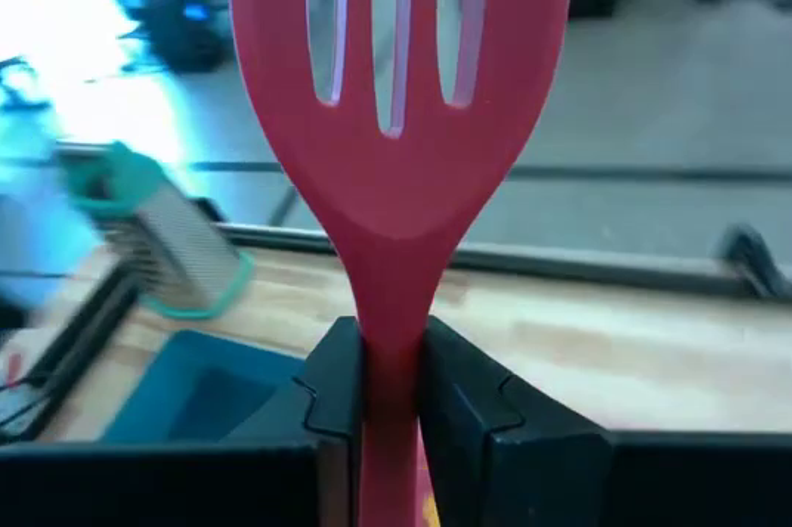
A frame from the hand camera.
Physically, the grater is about 26.0cm in length.
